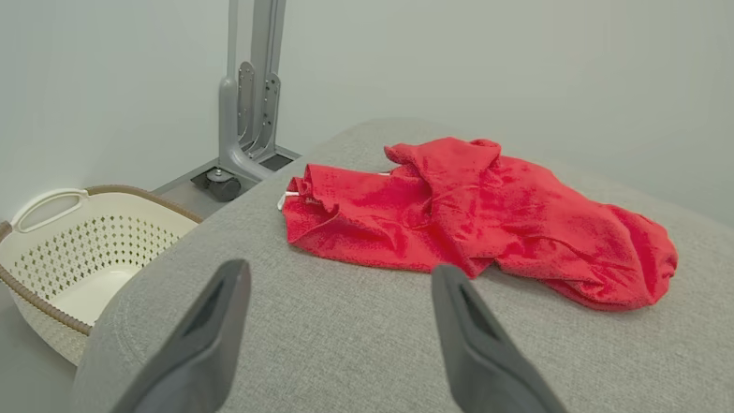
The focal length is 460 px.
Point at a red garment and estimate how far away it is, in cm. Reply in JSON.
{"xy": [470, 209], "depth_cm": 31.6}
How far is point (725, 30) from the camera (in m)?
0.578
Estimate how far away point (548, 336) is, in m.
0.278
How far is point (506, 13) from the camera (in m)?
0.659
